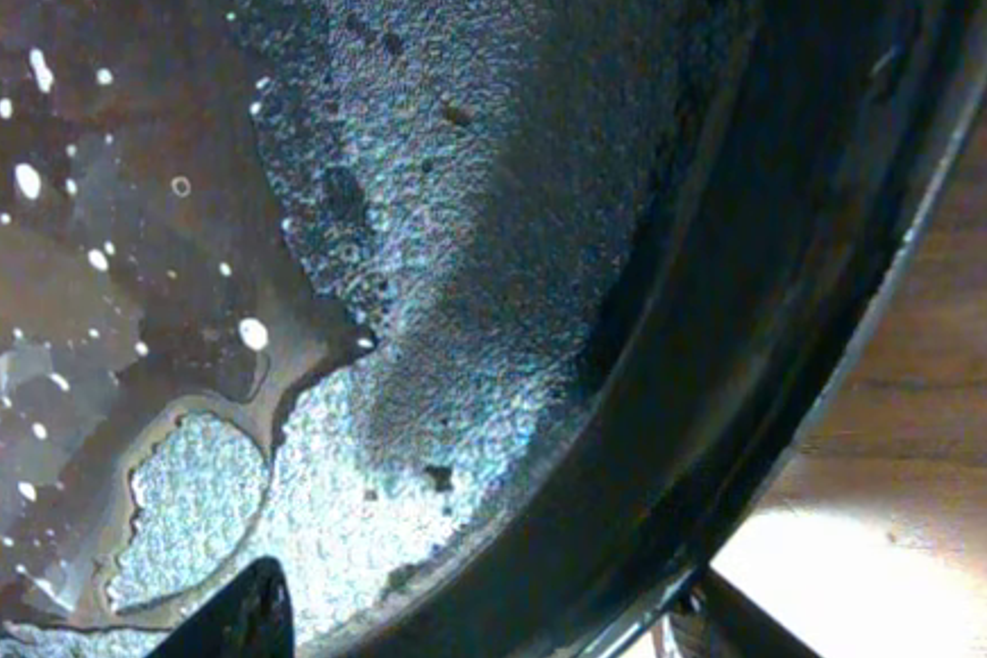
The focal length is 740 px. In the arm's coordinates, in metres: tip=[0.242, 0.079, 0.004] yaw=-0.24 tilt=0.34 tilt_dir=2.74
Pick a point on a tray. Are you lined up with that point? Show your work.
Tray: at (479, 209)
Where the gripper would land: (479, 550)
Gap right in the image ≈ -0.001 m
Gap up in the image ≈ 0.050 m
Image right, in the arm's axes = (cos(yaw), sin(yaw)) = (cos(-0.24), sin(-0.24)) = (0.971, -0.238)
Image up, in the arm's axes = (-sin(yaw), cos(yaw)) = (0.238, 0.971)
Move = gap right × image right + gap up × image up = -0.001 × (0.971, -0.238) + 0.050 × (0.238, 0.971) = (0.011, 0.049) m
Goal = tip + move = (0.242, 0.079) + (0.011, 0.049) = (0.253, 0.128) m
Distance to move = √(0.011² + 0.049²) = 0.050 m
Lined up (within 0.02 m)? 0.050 ≥ 0.02, so no
